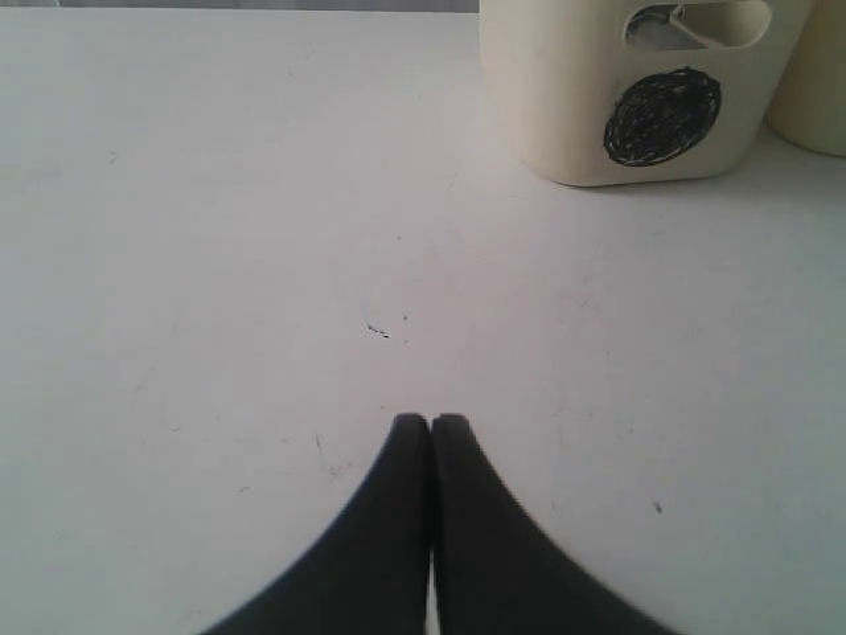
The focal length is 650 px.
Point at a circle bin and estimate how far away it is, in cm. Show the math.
Pixel: (555, 121)
Endpoints: (492, 93), (773, 93)
Size in the image = 773 - 492 = 281 px
Physical size ~ 18.3 cm
Depth = focal length * physical size / size in the image = 650 * 18.3 / 281 = 42.3 cm
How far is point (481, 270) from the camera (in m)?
0.362
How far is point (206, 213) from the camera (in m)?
0.410
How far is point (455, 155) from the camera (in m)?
0.461
